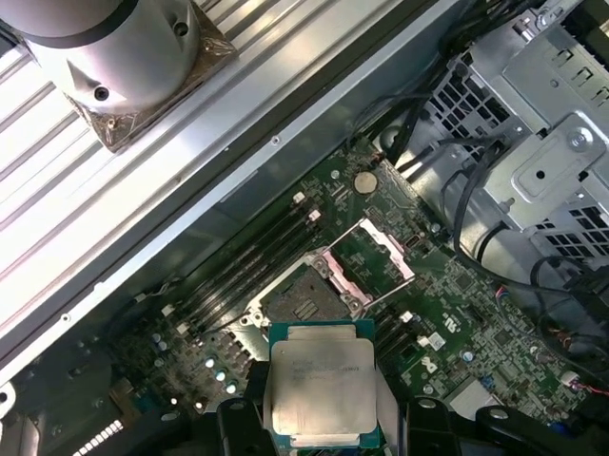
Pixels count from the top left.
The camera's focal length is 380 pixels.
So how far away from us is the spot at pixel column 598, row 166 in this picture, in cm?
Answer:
Estimated at 25.5 centimetres.
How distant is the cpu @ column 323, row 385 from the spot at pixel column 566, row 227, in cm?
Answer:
Around 26.2 centimetres.
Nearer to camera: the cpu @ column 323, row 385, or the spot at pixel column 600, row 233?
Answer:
It looks like the cpu @ column 323, row 385 is nearer.
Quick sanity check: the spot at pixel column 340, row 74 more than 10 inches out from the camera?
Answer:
nope
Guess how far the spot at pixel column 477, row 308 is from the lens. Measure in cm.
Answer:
32.8 centimetres from the camera.
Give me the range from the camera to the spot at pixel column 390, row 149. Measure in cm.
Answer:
Its depth is about 34.9 centimetres.
